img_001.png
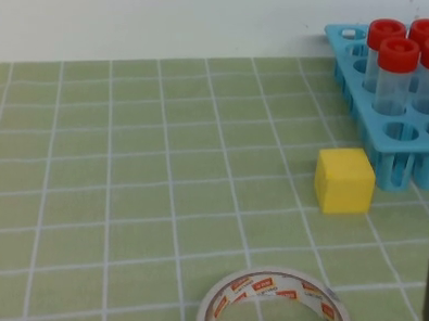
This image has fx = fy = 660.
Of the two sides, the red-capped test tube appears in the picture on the right.
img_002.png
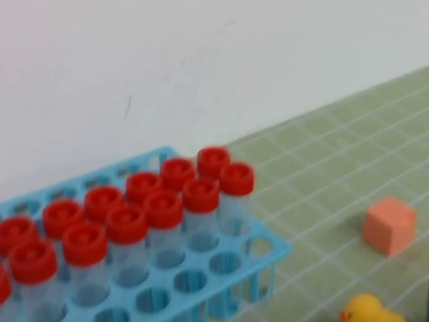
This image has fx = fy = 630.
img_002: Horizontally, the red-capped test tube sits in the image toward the left.
